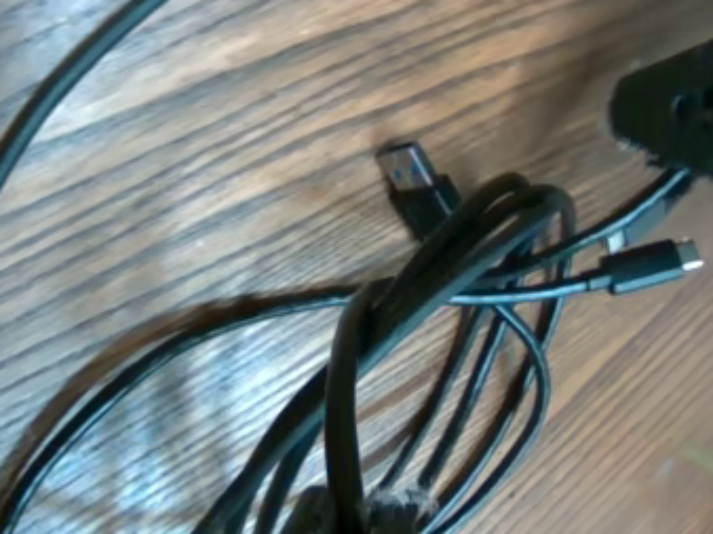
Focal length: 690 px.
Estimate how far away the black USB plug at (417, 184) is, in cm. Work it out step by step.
Real size ~ 1.6 cm
Endpoints: (391, 202), (438, 171)
Size in pixels = sqrt((438 - 391)**2 + (202 - 171)**2) = 56 px
Depth = focal length * real size / size in pixels = 690 * 1.6 / 56 = 19.7 cm
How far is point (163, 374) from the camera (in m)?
0.17
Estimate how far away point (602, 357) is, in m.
0.27
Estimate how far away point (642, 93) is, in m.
0.17
